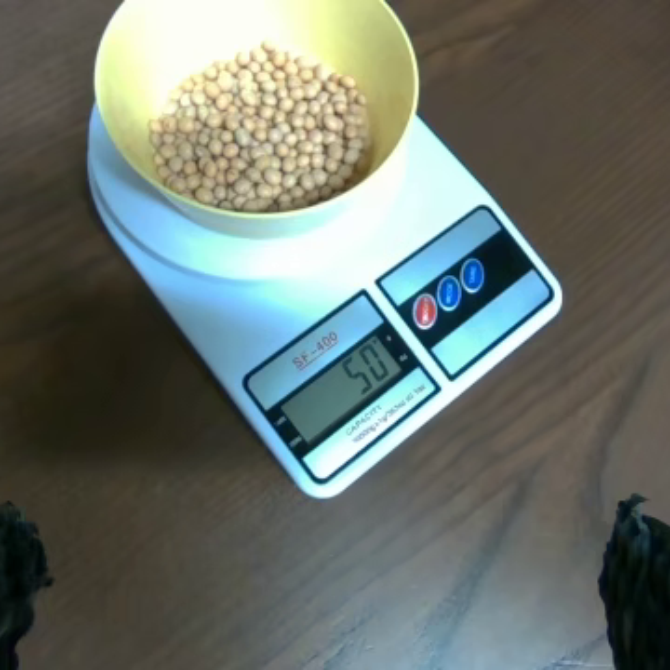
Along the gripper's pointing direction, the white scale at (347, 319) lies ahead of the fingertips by 17 cm.
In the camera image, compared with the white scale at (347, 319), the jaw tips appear lower.
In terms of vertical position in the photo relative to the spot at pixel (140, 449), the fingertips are further down.
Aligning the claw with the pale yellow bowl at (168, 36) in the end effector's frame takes 7 cm to the left and 7 cm up.
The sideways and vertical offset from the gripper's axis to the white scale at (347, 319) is 1 cm to the right and 4 cm down.
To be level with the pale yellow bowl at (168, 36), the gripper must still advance 20 cm.
